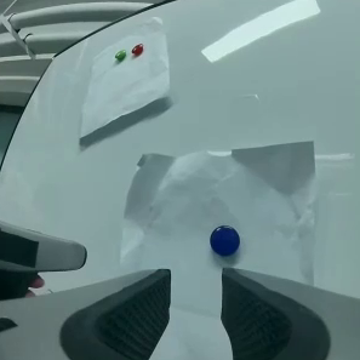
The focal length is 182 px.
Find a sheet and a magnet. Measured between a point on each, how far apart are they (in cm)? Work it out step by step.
Sheet: pixel (224, 190), depth ≈ 19.1 cm
Magnet: pixel (224, 241), depth ≈ 17.2 cm
Gap in the image plane ≈ 4.9 cm
Depth gap = 19.1 - 17.2 = 1.9 cm
Total distance = sqrt(gap in the image plane^2 + depth gap^2) = sqrt(4.9^2 + 1.9^2) = 5.3 cm
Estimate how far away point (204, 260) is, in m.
0.180
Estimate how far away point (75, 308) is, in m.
0.054
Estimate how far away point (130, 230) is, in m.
0.219
